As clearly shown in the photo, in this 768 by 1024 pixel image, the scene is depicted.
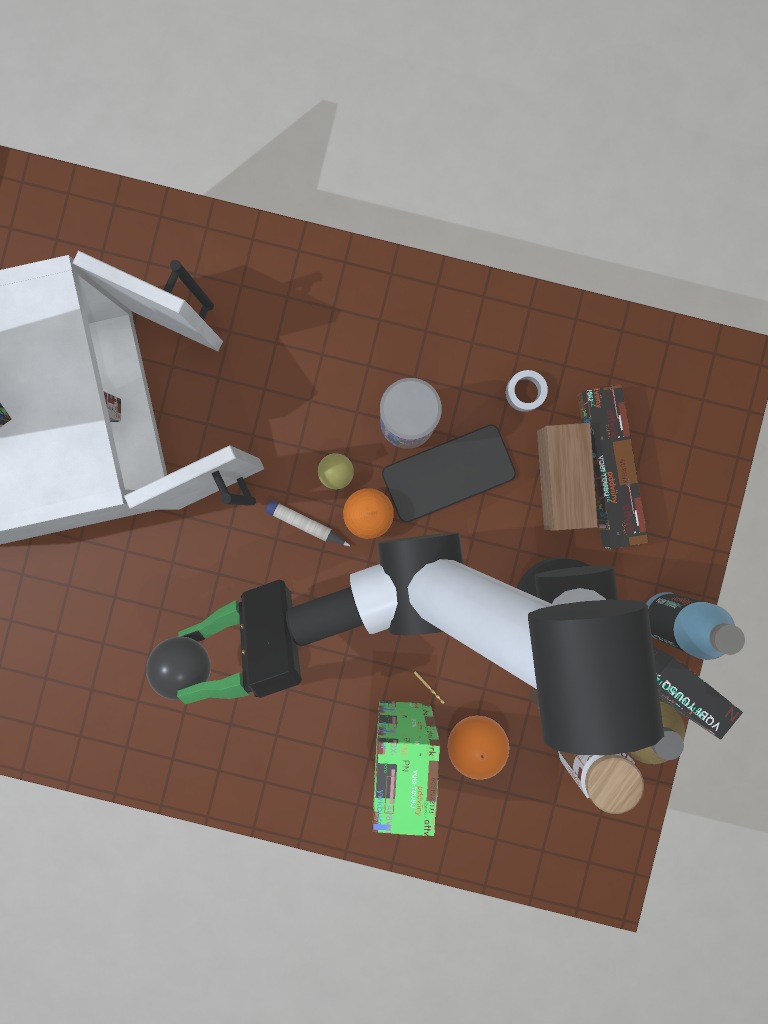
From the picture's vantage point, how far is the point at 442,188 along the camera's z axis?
1538 mm

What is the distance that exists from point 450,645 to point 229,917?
0.972 m

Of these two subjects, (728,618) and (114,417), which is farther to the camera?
(114,417)

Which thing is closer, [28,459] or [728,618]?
[28,459]

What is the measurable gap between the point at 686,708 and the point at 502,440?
36.3 cm

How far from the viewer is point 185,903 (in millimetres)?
1534

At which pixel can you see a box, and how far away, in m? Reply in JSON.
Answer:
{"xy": [613, 468], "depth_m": 0.890}

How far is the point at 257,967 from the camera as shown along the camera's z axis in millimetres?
1534

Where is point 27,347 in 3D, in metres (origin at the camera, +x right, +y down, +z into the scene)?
(-0.350, -0.162, 0.749)

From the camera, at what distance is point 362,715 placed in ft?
3.052

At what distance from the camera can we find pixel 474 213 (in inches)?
60.55

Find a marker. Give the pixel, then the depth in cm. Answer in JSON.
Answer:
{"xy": [303, 523], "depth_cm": 91.4}

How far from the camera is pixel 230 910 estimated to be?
1534 millimetres

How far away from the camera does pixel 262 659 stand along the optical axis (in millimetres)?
772

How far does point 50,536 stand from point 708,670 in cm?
125.5

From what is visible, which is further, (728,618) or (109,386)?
(109,386)

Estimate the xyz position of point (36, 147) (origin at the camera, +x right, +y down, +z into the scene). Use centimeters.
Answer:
(-70.1, -73.6, 153.8)

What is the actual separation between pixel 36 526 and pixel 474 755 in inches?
21.10

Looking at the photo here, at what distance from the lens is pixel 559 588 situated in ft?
2.630
